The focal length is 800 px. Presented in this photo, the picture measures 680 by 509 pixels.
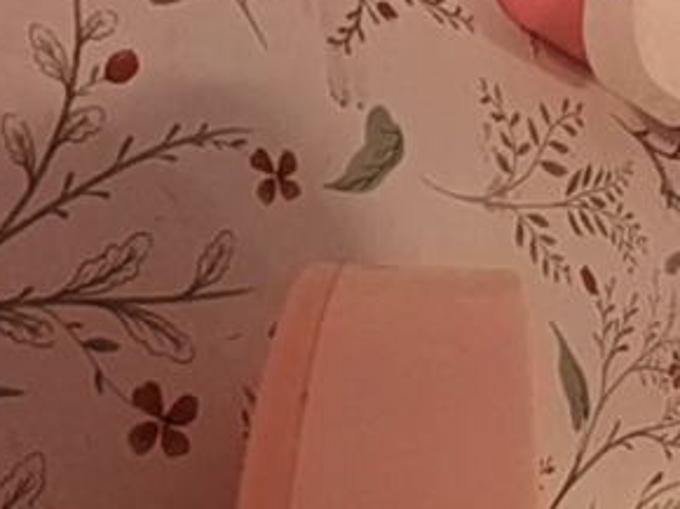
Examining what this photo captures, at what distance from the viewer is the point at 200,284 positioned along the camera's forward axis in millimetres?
146

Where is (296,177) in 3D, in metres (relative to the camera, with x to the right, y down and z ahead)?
(-0.009, -0.016, 0.165)

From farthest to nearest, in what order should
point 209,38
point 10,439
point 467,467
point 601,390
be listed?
point 601,390, point 209,38, point 10,439, point 467,467

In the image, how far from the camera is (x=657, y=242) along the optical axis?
0.859 ft

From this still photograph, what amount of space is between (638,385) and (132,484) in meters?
0.17

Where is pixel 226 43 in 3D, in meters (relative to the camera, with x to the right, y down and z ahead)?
(-0.023, -0.043, 0.158)

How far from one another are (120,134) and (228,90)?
0.087ft

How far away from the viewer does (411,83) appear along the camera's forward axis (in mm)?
192

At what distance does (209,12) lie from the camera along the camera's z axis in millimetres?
156

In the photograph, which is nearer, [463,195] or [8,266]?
[8,266]

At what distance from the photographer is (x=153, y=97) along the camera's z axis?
146mm

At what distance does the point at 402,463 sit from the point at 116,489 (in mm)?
73

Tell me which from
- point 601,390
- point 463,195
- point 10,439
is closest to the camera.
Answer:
point 10,439

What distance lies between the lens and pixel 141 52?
145mm

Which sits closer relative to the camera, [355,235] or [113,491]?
[113,491]

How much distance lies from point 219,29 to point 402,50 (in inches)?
2.06

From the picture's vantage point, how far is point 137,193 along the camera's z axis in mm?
141

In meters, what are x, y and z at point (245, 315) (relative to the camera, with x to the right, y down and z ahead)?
(-0.018, 0.012, 0.151)

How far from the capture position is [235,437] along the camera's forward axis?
0.479 ft

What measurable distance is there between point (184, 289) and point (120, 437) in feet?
0.10

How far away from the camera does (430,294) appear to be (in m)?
0.09

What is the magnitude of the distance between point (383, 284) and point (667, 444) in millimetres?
197

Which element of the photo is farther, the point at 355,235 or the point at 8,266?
the point at 355,235
